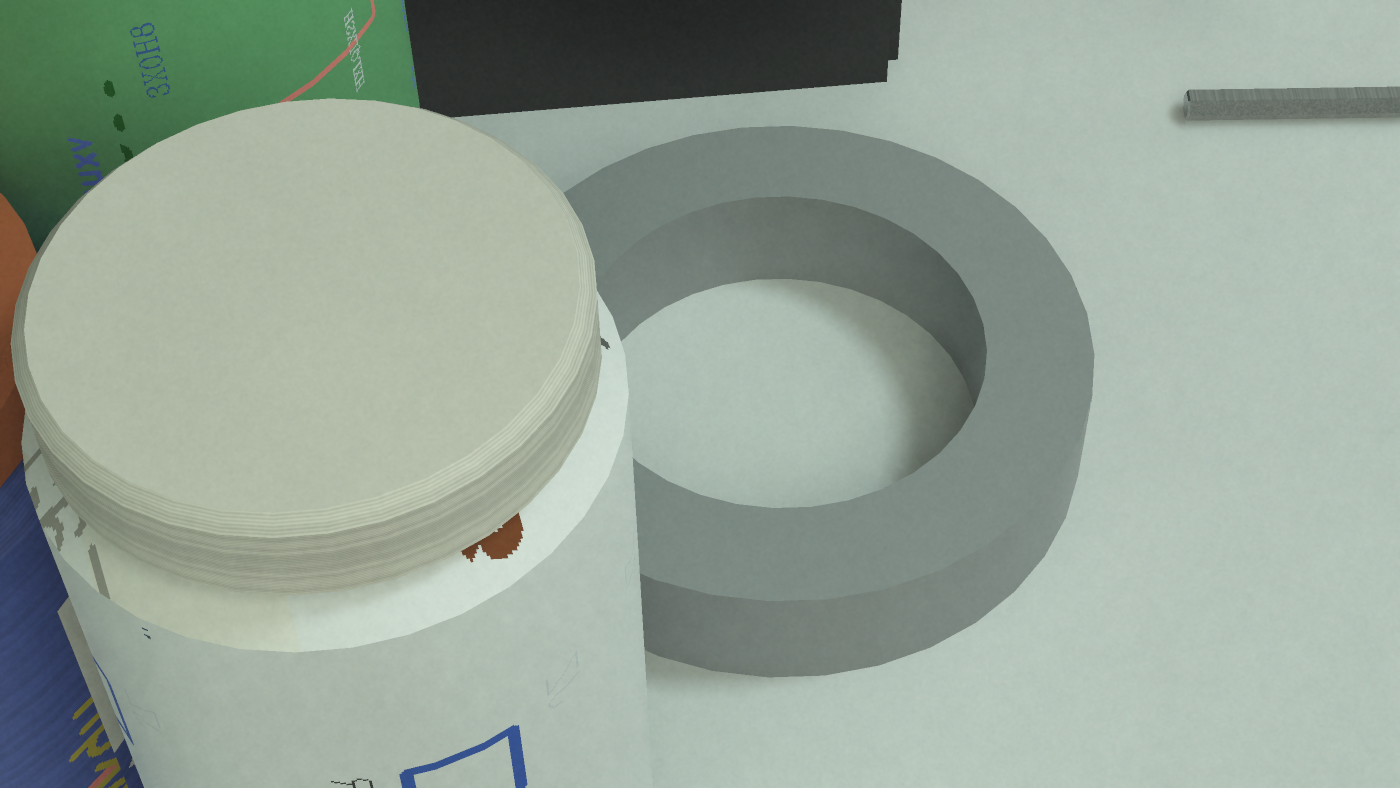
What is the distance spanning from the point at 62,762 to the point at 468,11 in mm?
202

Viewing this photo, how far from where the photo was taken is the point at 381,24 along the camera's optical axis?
359 millimetres

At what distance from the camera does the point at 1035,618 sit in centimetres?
42.6

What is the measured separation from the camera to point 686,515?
41.2 centimetres

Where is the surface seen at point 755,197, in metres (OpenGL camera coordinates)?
(0.011, 0.039, -0.461)

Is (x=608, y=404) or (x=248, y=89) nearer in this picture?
(x=608, y=404)

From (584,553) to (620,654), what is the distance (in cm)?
3.2

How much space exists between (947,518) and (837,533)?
20 millimetres

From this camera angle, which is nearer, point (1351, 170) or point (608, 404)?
point (608, 404)

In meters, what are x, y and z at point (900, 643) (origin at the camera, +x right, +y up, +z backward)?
(0.036, -0.044, -0.418)

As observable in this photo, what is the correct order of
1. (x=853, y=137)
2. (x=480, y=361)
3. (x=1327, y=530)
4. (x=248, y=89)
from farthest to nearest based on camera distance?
(x=853, y=137) > (x=1327, y=530) > (x=248, y=89) > (x=480, y=361)

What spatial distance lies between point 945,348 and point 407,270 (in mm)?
207

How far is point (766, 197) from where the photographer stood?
46.1cm

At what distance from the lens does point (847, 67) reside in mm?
512

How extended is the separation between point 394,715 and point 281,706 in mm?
13

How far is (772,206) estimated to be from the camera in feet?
1.520

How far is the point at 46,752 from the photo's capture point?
1.113 feet

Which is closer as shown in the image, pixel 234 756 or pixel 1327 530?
pixel 234 756

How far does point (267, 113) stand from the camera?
0.294 m

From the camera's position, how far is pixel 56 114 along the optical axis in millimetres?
328

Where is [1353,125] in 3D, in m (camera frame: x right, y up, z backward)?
(0.140, 0.058, -0.505)

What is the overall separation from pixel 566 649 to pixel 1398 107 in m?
0.284

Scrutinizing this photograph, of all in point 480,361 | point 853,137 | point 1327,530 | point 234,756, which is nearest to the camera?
point 480,361
